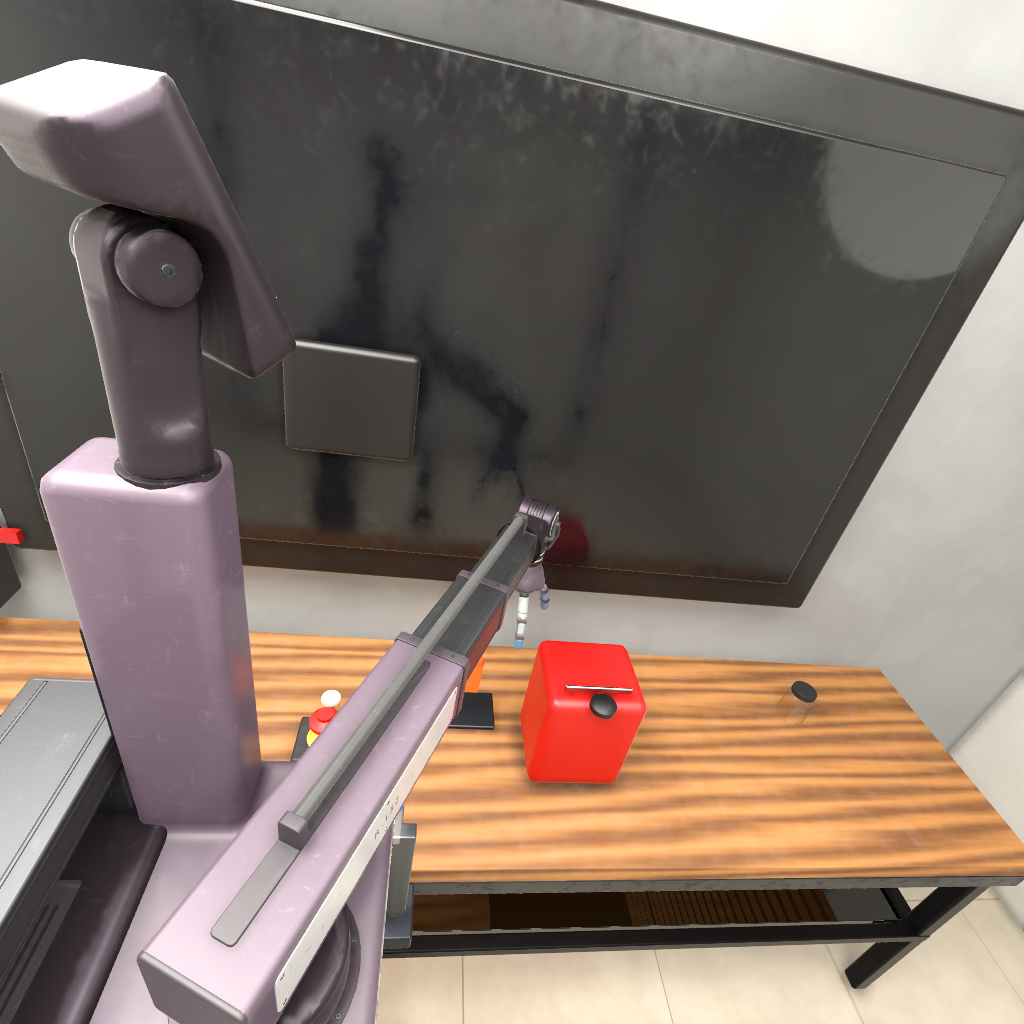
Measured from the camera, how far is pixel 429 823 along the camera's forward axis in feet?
3.899

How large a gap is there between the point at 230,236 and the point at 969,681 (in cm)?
267.9

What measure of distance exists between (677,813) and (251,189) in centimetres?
153.9

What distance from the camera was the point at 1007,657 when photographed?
2.033 meters

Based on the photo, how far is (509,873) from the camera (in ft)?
3.759

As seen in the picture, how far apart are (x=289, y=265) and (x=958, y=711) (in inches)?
107.20

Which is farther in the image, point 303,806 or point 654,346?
point 654,346

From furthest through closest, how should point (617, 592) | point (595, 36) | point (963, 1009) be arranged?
point (963, 1009)
point (617, 592)
point (595, 36)

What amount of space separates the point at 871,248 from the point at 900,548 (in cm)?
98.6

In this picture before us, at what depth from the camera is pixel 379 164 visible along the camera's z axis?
37.88 inches

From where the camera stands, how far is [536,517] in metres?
1.014

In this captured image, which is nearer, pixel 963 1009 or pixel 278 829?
pixel 278 829

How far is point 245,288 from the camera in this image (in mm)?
362

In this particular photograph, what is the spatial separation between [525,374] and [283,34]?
664 mm

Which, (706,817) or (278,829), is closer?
(278,829)

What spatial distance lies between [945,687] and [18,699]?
264.6cm

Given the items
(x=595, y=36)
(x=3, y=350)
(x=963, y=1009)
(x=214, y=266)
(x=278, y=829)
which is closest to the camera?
(x=214, y=266)

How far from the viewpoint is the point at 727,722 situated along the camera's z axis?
5.125 ft

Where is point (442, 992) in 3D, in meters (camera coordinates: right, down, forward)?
(-0.194, 1.344, 1.576)

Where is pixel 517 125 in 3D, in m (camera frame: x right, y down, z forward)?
(0.009, -0.652, 0.950)

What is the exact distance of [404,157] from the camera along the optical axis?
0.960 metres

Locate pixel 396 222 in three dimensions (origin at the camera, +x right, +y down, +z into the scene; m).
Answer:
(-0.207, -0.520, 1.011)

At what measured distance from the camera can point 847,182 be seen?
40.99 inches
